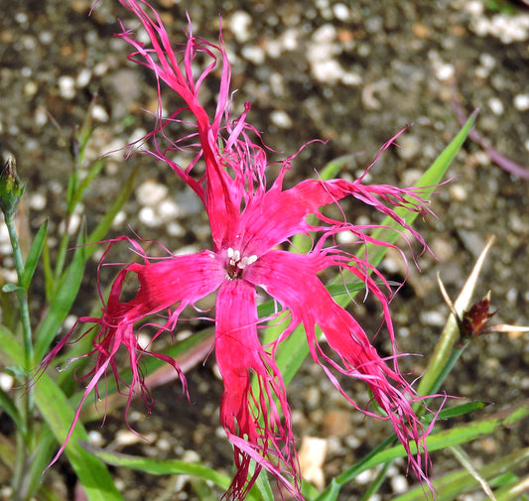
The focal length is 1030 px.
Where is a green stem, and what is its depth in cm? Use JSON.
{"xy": [27, 353], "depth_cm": 17.0}
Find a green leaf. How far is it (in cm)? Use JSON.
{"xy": [374, 253], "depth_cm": 18.3}
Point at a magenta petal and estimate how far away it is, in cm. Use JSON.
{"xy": [340, 338], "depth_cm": 14.4}
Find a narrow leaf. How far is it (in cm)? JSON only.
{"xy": [62, 301], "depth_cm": 17.7}
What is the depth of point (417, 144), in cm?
27.0
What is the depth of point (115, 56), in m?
0.27
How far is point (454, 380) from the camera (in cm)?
23.9
